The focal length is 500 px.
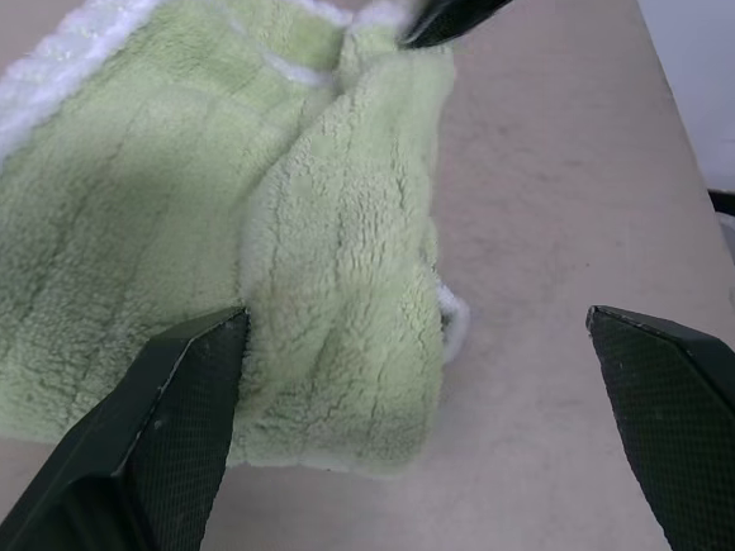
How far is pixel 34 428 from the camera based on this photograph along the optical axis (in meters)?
0.087

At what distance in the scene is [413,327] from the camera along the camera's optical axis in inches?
3.98

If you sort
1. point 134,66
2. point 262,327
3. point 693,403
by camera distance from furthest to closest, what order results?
point 134,66, point 262,327, point 693,403

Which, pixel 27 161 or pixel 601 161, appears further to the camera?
pixel 601 161

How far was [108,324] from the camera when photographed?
0.310ft

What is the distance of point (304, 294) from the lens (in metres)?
0.097

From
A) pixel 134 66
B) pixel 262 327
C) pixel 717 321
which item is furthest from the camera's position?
pixel 717 321

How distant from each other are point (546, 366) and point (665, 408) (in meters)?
0.098

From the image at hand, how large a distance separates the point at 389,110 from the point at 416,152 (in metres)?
0.015

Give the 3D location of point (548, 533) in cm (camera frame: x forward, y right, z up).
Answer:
(14.6, 5.4, -7.7)

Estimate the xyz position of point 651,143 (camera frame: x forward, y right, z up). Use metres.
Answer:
(0.228, 0.131, 0.061)

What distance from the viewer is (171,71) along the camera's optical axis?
0.137 meters

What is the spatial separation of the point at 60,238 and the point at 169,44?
72mm

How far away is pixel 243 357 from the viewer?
0.309ft

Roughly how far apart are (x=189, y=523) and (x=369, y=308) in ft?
0.158

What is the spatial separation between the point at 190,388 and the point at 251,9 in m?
0.153

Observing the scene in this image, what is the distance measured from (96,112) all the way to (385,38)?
8.3 cm

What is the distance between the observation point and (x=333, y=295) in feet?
0.321

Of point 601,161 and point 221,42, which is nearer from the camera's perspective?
point 221,42

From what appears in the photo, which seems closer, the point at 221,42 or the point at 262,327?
the point at 262,327

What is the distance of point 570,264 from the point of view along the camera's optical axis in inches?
7.57

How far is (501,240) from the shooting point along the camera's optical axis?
0.193 metres

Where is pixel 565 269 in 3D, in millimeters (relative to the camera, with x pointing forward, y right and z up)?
(191, 76, 2)
